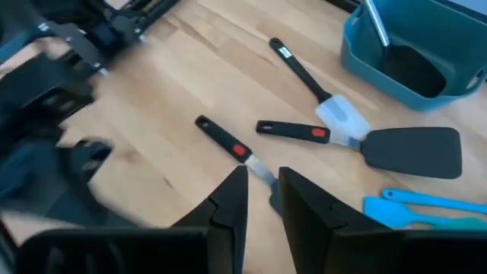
[request] Cutting the photo along a vertical line between the black turner near (x=412, y=151) and the white-headed spatula near (x=328, y=103), which half, left or right, would the black turner near (x=412, y=151) end up in?
[reply] Right.
[request] Using only one horizontal arrow key, which one, right or left, walks a crosshair from the white-headed spatula near (x=328, y=103) onto the black turner near (x=412, y=151)?
[reply] Right.
[request] In OpenGL-style texture coordinates with v = 0 at the bottom of the image, which has the smaller v, the white-headed spatula near (x=328, y=103) or the black turner near (x=412, y=151)?
[reply] The black turner.
[request] Suppose a robot must pull the dark-headed utensil near (x=377, y=27), not push it, so it lines up with the image centre. Which side of the dark-headed utensil near (x=377, y=27) should the gripper hold, right or left?
[reply] Left.
